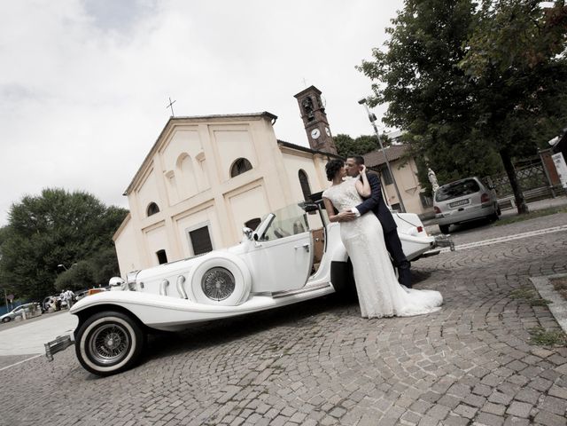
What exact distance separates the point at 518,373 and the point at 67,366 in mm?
6092

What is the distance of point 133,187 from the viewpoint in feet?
67.8

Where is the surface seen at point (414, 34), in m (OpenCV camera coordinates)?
(4.31, -5.89, 10.12)

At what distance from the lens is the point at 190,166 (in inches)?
715

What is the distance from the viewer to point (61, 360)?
562 centimetres

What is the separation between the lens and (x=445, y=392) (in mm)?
1908

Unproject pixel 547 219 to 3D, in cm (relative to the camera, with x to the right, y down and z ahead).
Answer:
(688, 17, 798)

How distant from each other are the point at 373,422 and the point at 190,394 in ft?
5.69

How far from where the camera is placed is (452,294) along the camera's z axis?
3787 millimetres

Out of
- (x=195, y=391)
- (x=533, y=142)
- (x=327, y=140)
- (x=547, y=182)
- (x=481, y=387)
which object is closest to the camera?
(x=481, y=387)

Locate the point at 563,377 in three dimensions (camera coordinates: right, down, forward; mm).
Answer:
(1628, 957, 1786)

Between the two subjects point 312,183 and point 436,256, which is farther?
point 312,183

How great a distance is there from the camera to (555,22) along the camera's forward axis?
127 inches

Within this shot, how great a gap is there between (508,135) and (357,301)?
26.9 ft

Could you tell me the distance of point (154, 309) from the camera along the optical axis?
3.83m

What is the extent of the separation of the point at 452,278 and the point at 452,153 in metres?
7.04

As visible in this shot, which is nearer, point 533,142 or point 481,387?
point 481,387

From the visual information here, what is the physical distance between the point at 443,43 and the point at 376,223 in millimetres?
9096

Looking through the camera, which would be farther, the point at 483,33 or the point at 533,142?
the point at 533,142

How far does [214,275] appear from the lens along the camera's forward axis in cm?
418

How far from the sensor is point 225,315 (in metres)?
3.90

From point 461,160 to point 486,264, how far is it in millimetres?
6493

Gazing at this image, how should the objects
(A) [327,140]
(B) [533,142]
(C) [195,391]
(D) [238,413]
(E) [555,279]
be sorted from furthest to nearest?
1. (A) [327,140]
2. (B) [533,142]
3. (E) [555,279]
4. (C) [195,391]
5. (D) [238,413]
